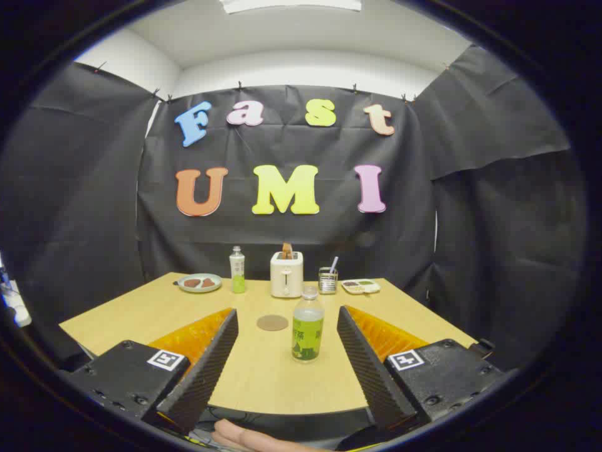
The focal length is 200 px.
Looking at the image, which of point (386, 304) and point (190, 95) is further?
point (190, 95)

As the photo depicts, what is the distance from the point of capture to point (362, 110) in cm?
110.9

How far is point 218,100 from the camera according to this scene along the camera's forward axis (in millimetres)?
1056

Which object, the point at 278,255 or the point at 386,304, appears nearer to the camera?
the point at 386,304

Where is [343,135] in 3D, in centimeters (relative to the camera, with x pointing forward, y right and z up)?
(110.2, 26.4, 63.0)

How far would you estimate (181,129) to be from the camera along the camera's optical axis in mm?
1032

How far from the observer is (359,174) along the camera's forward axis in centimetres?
108.0

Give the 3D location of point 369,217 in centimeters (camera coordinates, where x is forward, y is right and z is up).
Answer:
(107.1, 37.9, 5.4)

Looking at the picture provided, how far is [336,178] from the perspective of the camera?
3.564ft

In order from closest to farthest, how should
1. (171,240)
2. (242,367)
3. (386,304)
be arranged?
(242,367) → (386,304) → (171,240)

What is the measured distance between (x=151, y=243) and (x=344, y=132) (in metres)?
1.43

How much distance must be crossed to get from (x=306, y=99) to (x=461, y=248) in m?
1.41

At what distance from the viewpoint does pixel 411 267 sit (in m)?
1.06

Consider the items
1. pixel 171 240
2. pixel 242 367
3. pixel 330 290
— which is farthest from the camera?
pixel 171 240

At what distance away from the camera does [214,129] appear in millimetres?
1051

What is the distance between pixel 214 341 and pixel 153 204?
125.3 centimetres

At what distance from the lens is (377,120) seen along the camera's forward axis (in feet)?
3.60

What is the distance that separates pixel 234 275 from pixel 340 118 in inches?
47.04

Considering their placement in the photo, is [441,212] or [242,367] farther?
[441,212]

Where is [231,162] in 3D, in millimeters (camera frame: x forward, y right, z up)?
(1056, -391, 420)

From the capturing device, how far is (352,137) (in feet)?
3.61

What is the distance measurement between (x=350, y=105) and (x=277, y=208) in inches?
37.93

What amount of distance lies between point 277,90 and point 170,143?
2.738ft
